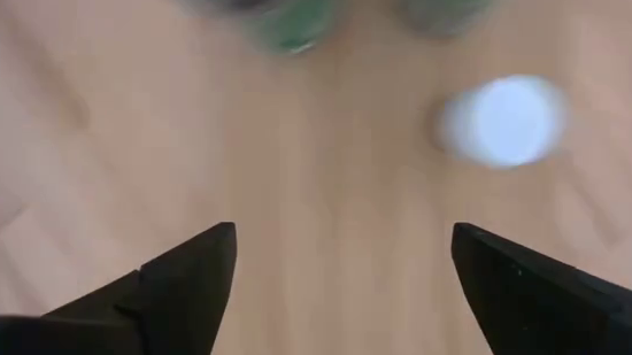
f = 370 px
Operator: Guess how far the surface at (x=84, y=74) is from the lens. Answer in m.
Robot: It's about 0.276 meters away.
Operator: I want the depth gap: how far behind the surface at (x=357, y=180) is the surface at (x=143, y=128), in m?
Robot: The surface at (x=143, y=128) is farther by 0.063 meters.
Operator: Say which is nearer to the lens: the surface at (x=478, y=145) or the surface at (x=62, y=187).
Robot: Should be the surface at (x=478, y=145).
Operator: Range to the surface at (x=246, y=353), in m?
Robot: I'd say 0.233 meters.
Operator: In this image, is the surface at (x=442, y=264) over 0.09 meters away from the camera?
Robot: yes
